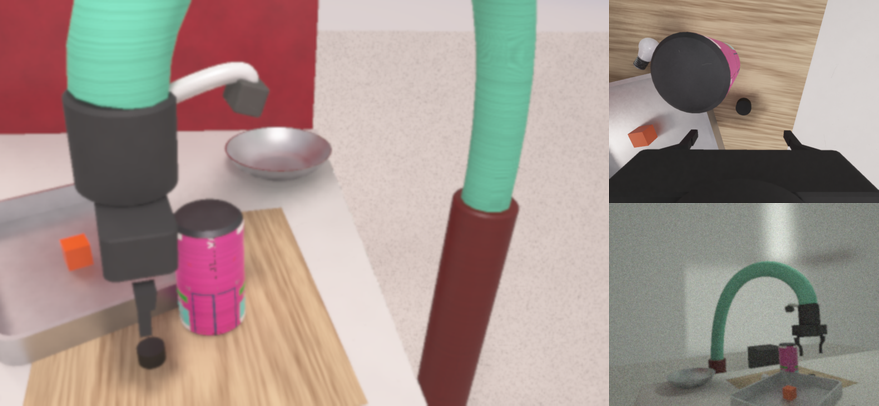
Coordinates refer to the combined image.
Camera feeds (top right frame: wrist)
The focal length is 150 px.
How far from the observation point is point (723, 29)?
0.708ft

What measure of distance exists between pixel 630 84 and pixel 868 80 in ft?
1.262

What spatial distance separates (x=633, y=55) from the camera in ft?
0.767

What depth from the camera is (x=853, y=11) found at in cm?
20.3

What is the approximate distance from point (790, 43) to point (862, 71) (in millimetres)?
120

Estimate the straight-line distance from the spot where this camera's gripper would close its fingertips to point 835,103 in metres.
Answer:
0.176

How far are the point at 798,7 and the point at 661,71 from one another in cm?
19.6

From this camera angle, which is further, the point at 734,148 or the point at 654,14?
the point at 734,148

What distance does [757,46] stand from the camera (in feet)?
0.727

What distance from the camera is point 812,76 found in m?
0.233

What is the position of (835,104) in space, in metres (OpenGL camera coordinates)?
(0.152, -0.006, -0.247)

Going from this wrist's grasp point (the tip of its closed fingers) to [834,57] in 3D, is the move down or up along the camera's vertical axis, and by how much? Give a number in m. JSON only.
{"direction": "up", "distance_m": 0.104}

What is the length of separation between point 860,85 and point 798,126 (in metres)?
0.116

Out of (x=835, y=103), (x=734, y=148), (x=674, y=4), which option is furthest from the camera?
(x=734, y=148)

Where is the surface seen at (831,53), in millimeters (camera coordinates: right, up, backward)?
(132, 72, -221)

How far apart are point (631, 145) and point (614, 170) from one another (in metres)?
0.082

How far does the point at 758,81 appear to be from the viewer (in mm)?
238

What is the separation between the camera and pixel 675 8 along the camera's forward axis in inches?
8.27

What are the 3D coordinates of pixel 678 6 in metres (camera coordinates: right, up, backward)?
(-0.093, 0.134, -0.209)

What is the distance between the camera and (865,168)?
284 millimetres

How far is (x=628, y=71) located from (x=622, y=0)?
0.335 ft

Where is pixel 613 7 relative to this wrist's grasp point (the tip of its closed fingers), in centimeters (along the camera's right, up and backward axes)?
(-18.5, 17.3, -4.0)

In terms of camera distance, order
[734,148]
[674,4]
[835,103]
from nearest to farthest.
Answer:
[674,4] < [835,103] < [734,148]

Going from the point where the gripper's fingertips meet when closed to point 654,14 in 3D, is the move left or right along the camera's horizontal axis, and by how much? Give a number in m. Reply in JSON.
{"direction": "left", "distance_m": 0.126}

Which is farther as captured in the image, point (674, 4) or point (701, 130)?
point (701, 130)

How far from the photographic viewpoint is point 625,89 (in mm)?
249
